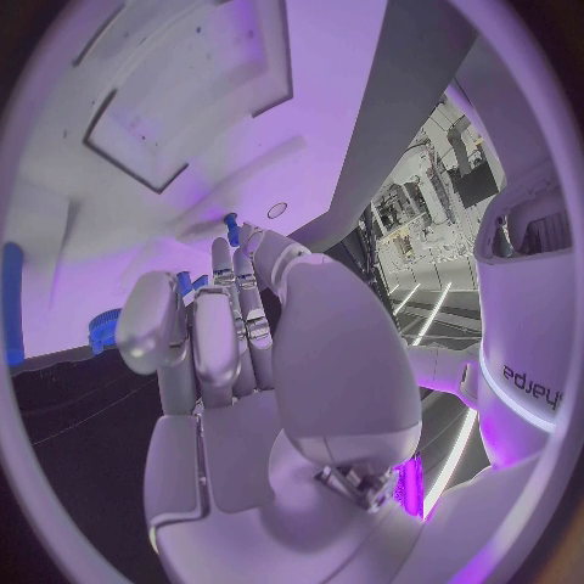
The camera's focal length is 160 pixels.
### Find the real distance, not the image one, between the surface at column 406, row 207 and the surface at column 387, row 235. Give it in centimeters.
72.9 centimeters

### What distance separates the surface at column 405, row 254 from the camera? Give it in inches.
109.4 inches

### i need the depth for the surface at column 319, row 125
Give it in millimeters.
91 millimeters

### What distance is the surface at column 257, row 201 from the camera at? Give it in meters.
0.134 meters

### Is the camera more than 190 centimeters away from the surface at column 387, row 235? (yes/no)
yes

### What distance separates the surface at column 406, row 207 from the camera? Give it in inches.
100.0 inches

